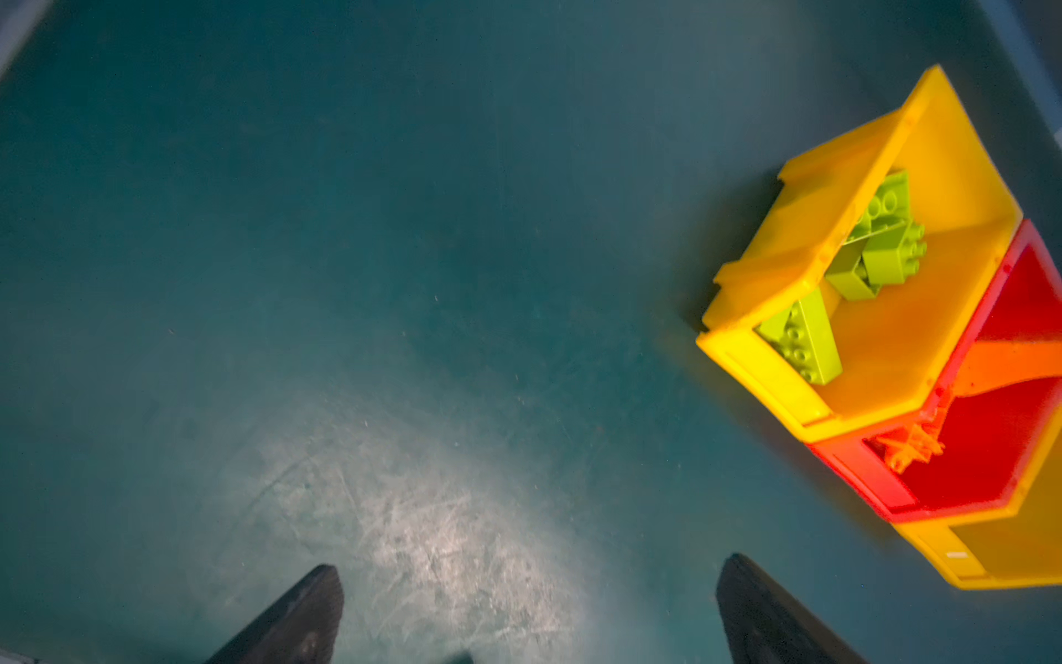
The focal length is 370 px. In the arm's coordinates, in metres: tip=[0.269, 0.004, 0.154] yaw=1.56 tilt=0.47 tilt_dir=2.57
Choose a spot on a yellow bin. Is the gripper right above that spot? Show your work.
Yellow bin: at (897, 333)
Where the gripper would land: (459, 426)
Error right in the image ≈ 0.281 m
Error up in the image ≈ 0.054 m
Image right, in the arm's axes = (cos(yaw), sin(yaw)) = (cos(1.56), sin(1.56)) = (0.011, 1.000)
Image up, in the arm's axes = (-sin(yaw), cos(yaw)) = (-1.000, 0.011)
Move = error right · image right + error up · image up = 0.281 · (0.011, 1.000) + 0.054 · (-1.000, 0.011) = (-0.051, 0.282) m
Goal = tip + move = (0.269, 0.004) + (-0.051, 0.282) = (0.218, 0.286) m
Length of the move = √((-0.051)² + 0.282²) = 0.287 m
Lined up (within 0.02 m)? 0.287 ≥ 0.02, so no
